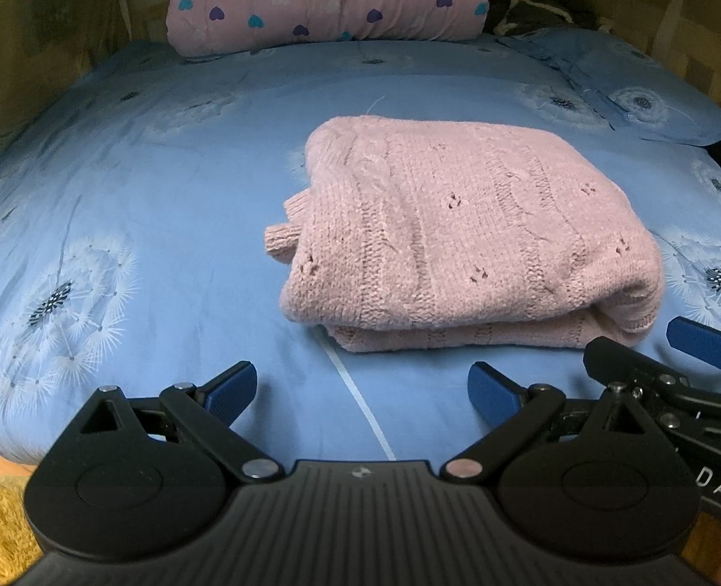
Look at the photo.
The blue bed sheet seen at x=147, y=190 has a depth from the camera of 309mm.
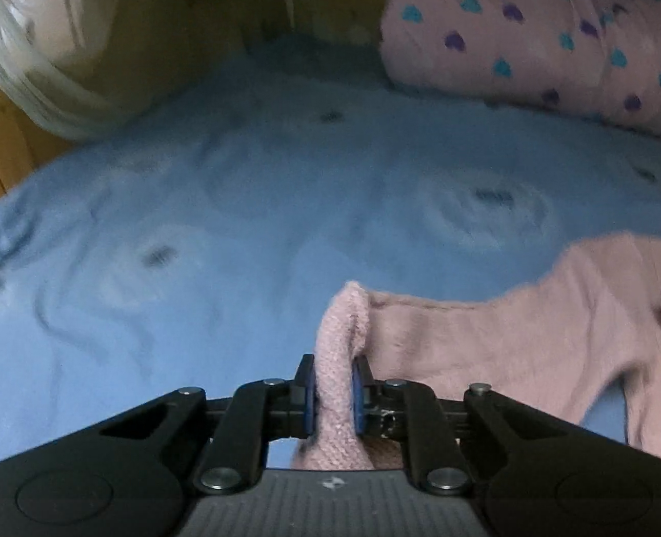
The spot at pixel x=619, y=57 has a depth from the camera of 523mm.
